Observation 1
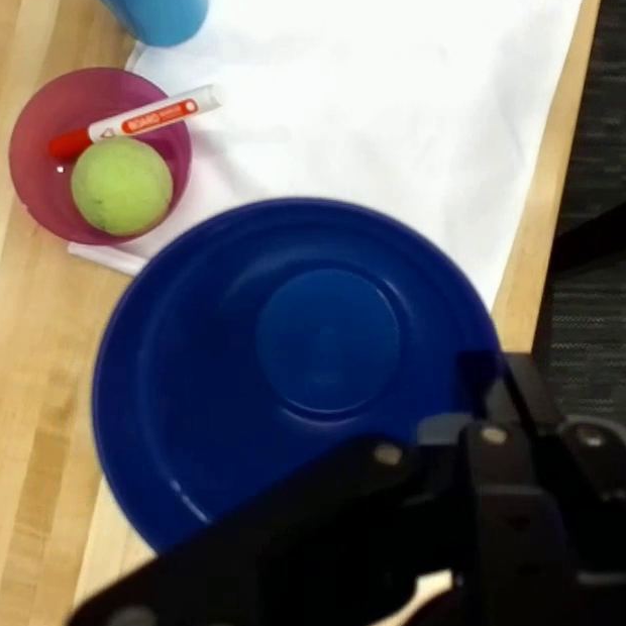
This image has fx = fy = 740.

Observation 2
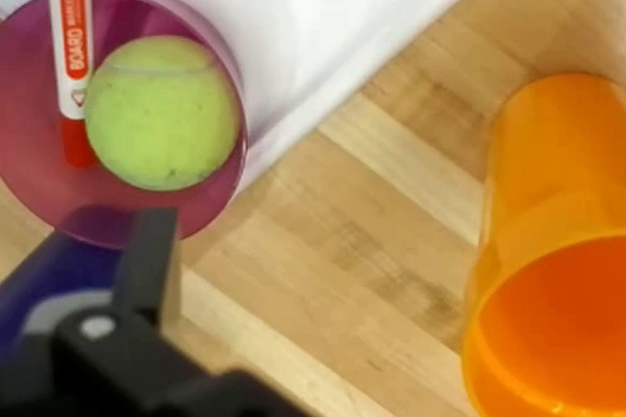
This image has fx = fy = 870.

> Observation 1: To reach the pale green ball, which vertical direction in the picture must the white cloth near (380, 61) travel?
down
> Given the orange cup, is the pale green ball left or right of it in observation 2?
left
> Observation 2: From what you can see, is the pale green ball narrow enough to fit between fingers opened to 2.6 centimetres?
no
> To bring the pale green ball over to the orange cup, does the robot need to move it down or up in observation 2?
down
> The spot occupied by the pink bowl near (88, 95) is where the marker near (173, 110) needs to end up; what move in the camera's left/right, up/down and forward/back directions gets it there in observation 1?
left 6.6 centimetres, then up 2.0 centimetres, then forward 3.2 centimetres
